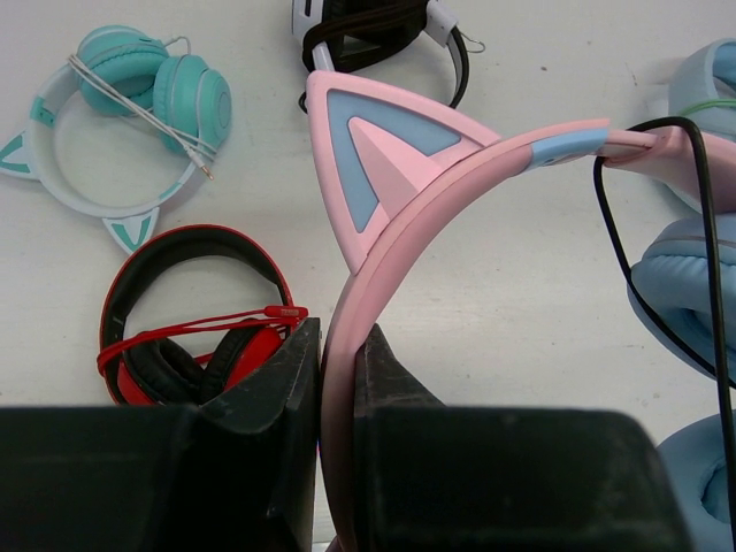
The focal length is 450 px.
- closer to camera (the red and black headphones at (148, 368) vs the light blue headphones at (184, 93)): red and black headphones
